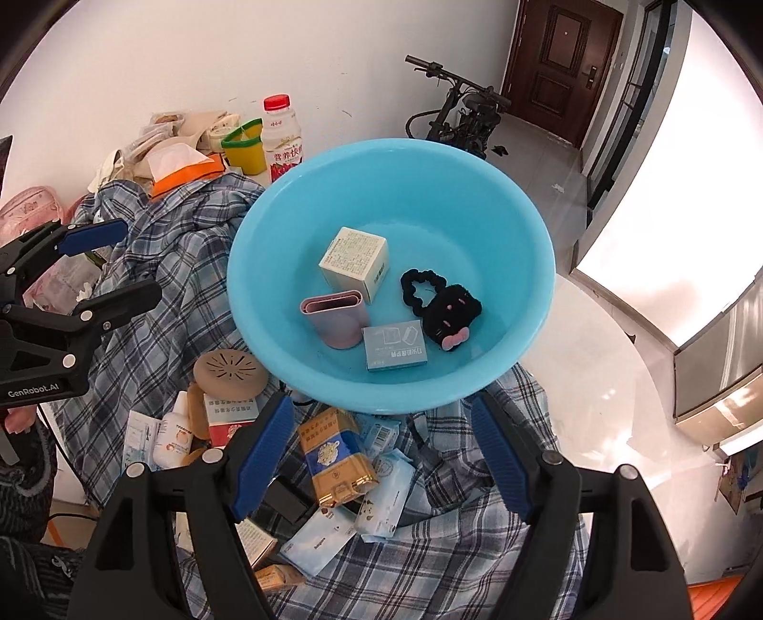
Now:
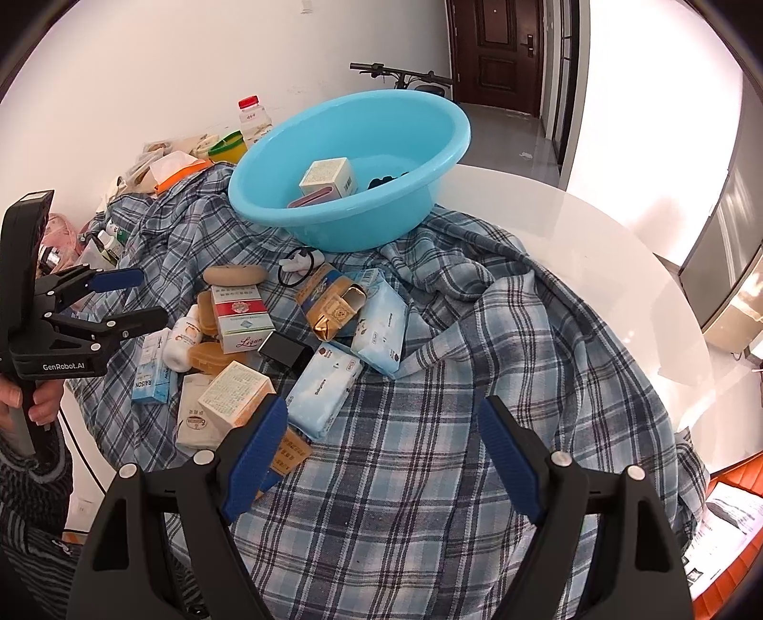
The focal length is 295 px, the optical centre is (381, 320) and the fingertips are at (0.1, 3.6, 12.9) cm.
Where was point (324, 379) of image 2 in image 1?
[324, 538]
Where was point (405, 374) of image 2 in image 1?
[397, 539]
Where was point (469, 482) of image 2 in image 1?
[430, 618]
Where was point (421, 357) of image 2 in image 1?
[415, 531]
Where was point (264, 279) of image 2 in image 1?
[263, 389]
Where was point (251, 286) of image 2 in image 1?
[249, 401]
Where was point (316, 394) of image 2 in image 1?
[315, 548]
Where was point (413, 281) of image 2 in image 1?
[428, 443]
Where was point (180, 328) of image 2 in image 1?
[170, 433]
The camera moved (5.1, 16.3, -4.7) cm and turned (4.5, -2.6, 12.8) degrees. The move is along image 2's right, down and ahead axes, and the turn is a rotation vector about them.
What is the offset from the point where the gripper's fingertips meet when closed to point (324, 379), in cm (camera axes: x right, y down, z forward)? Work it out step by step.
Same point in image 1: (324, 538)
Lens distortion: too large to triangulate
Estimated depth ≈ 23.7 cm
Right of the camera ≈ -4.7 cm
Down from the camera ≈ 4.9 cm
Offset = (right, down, depth) - fingertips = (-4.7, 4.9, 23.7) - (0.1, 3.6, 12.9) = (-4.8, 1.3, 10.8) cm
Between the fingers? no
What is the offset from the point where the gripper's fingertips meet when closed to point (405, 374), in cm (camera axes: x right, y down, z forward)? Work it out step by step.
Same point in image 1: (397, 539)
Lens distortion: too large to triangulate
Estimated depth ≈ 24.7 cm
Right of the camera = (x - centre x) * depth / focal length = (405 - 381) * 24.7 / 295 = 2.0 cm
Down from the camera = (y - centre y) * depth / focal length = (374 - 320) * 24.7 / 295 = 4.5 cm
Offset = (right, down, depth) - fingertips = (2.0, 4.5, 24.7) - (0.1, 3.6, 12.9) = (1.9, 0.9, 11.8) cm
Between the fingers? no
